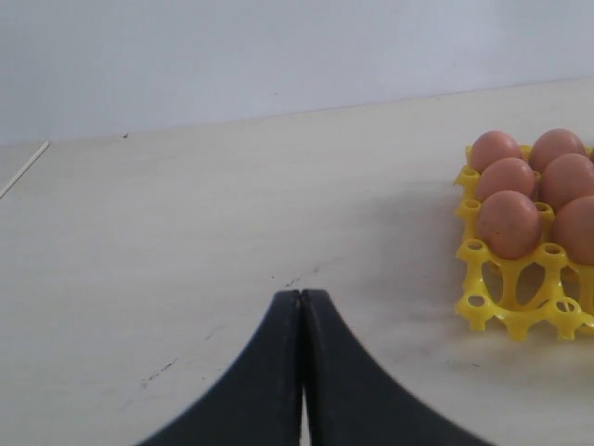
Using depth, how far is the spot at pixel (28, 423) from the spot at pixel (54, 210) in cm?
27.9 cm
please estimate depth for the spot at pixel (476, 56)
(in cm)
63.6 cm
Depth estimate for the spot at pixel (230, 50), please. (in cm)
61.9 cm
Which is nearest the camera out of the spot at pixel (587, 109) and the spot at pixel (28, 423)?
the spot at pixel (28, 423)
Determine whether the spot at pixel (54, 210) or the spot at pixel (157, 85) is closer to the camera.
the spot at pixel (54, 210)
